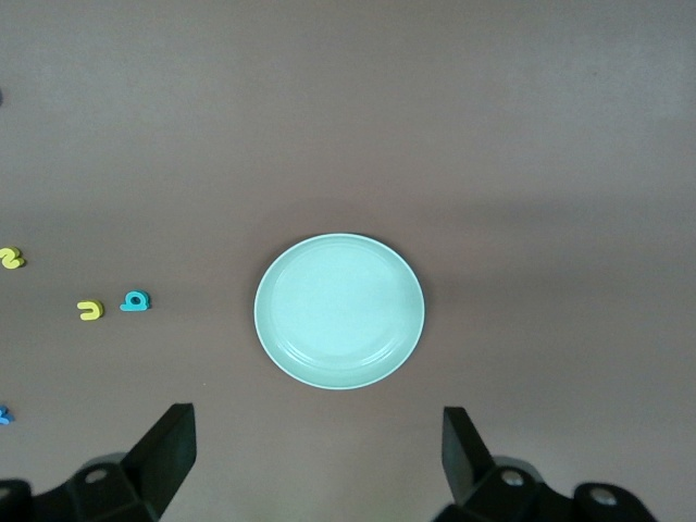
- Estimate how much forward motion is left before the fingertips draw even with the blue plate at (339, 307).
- 14 inches
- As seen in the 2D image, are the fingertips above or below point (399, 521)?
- above
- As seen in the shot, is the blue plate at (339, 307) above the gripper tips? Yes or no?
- yes
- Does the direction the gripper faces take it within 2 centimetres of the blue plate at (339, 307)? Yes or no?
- no
